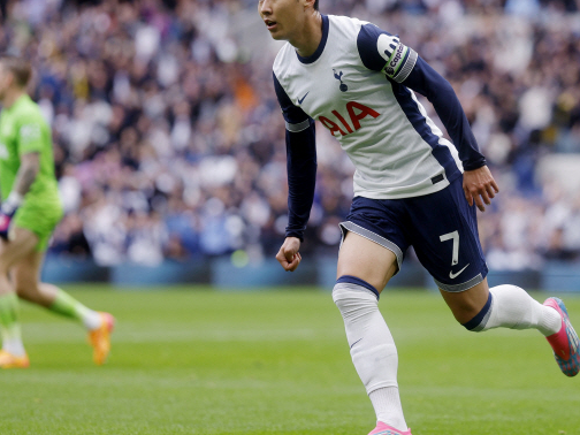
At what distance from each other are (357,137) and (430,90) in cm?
63

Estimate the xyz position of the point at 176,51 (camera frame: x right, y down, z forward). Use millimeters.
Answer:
(-2843, -4170, 57477)

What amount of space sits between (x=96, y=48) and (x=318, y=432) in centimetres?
4682

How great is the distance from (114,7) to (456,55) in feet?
42.9

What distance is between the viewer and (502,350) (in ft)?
74.9

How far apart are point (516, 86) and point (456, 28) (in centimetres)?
372

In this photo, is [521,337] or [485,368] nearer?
[485,368]

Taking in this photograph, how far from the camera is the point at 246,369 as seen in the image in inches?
744

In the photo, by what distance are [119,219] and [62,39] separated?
9.62 m

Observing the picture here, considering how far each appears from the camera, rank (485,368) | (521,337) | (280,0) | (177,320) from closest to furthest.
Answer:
1. (280,0)
2. (485,368)
3. (521,337)
4. (177,320)

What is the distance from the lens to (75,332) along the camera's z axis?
1084 inches

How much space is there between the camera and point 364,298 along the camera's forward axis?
406 inches

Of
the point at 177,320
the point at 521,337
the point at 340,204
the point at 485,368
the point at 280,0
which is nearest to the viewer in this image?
the point at 280,0

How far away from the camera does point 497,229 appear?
4609 centimetres

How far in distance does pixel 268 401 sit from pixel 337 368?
4521 millimetres

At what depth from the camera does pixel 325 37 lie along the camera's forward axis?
34.7ft

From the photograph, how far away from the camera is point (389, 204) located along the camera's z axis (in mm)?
10660

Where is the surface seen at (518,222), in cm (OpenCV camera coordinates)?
(454, 10, 4549)

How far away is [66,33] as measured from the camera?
59.3 meters

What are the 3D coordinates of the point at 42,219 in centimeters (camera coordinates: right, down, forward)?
(-212, 1, 1957)

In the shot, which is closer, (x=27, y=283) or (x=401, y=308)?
(x=27, y=283)

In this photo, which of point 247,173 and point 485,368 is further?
point 247,173

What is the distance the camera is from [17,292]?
19.6 metres
